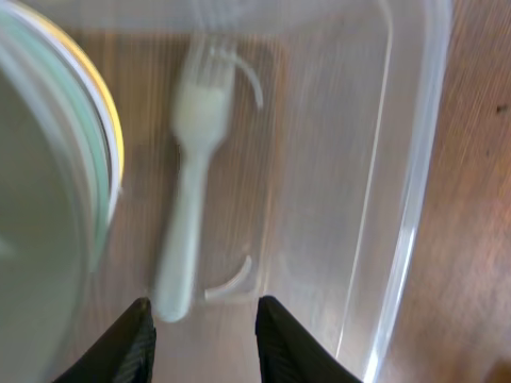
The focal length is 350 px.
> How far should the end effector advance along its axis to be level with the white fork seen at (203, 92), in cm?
11.2 cm from the fingertips.
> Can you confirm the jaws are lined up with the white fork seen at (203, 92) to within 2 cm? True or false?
False
